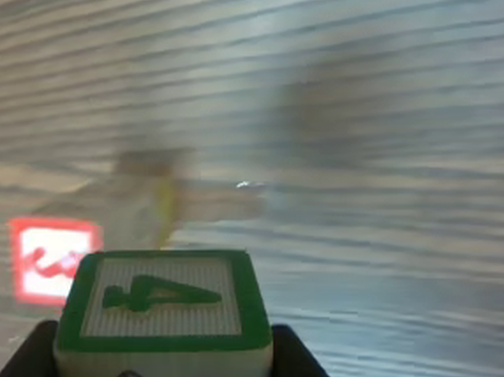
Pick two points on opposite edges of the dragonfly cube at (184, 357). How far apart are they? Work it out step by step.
True size: about 2.8 cm
Opposite edges: (55, 357), (270, 357)
Apparent size = 270 - 55 = 215 px
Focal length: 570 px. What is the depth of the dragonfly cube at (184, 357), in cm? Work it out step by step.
Depth = focal length * true size / apparent size = 570 * 2.8 / 215 = 7.4 cm
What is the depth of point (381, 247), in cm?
24.8
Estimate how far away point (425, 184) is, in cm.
23.9
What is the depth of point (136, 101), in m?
0.266
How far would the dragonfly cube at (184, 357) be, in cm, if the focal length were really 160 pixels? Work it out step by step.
Depth = focal length * true size / apparent size = 160 * 2.8 / 215 = 2.1 cm
